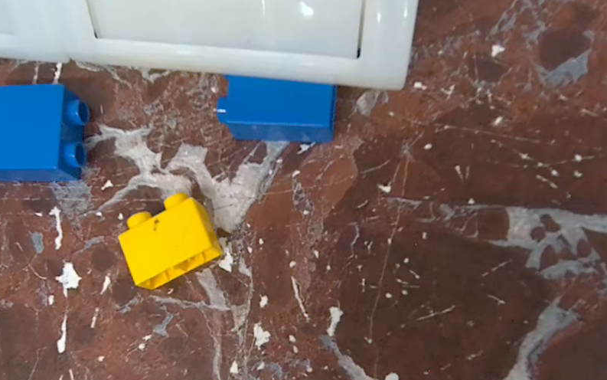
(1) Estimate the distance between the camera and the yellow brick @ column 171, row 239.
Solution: approx. 18.7 cm
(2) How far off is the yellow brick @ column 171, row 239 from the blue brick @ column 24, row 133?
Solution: approx. 7.3 cm
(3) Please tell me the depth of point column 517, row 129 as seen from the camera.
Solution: approx. 19.7 cm
